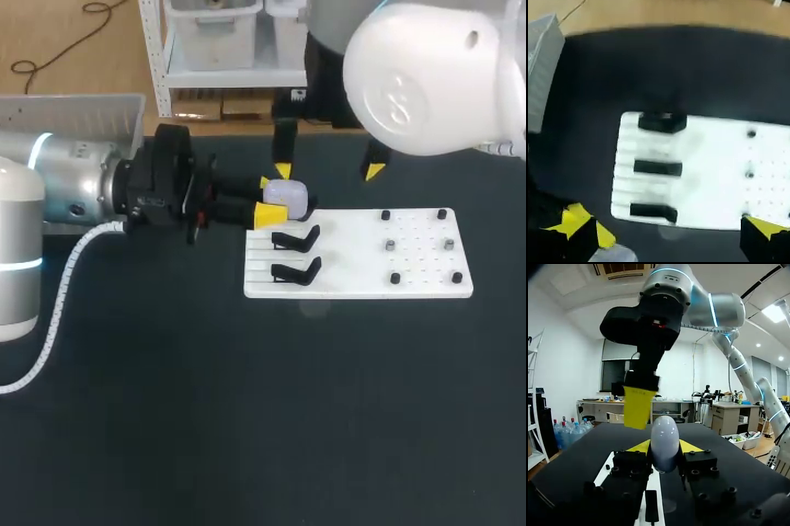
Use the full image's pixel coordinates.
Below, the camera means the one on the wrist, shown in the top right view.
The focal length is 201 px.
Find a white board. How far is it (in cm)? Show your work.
Pixel: (708, 171)
Endpoints: (704, 229), (714, 118)
Apparent size = √((714 − 704)² + (229 − 118)²) = 111 px
True size ≈ 16.4 cm
Depth = focal length × true size ÷ apparent size = 201 × 16.4 ÷ 111 = 29.7 cm
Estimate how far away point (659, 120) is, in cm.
27.0
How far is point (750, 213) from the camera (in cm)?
26.9
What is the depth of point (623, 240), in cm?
27.8
